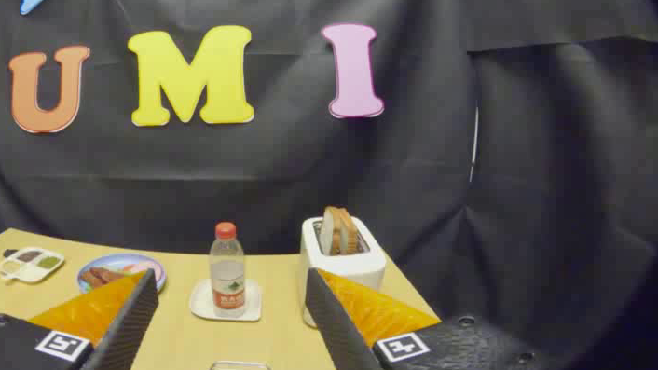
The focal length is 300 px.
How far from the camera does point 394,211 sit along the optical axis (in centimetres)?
93.3

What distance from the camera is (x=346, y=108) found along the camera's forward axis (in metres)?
0.800

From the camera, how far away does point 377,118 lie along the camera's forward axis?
2.748 ft

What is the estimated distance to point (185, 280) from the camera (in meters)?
0.576

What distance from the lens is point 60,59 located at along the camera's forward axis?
0.530m

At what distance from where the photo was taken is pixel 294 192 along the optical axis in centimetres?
83.0

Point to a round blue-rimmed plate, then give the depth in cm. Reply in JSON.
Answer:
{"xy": [120, 266], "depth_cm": 55.1}

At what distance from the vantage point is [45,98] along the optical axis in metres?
0.545

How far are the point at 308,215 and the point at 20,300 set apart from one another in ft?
2.589

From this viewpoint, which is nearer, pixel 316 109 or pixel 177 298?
pixel 177 298

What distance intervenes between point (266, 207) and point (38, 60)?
0.892 m

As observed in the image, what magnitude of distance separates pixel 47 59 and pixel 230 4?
0.611 metres

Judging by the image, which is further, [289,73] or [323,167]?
[323,167]

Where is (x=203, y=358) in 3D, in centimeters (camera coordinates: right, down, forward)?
(-16.2, 32.8, 37.0)

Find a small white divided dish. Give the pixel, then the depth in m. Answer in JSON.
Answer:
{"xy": [31, 264], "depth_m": 0.423}

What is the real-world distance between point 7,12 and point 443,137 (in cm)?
159.4

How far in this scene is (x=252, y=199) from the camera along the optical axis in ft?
2.638

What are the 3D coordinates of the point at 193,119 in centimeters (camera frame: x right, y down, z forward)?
(-34.9, -19.3, 70.7)

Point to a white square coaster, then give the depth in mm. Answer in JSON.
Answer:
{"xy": [201, 305], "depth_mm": 500}
